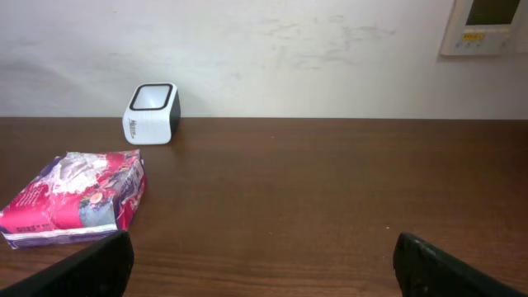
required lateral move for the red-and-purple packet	left
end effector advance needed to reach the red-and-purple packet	16 centimeters
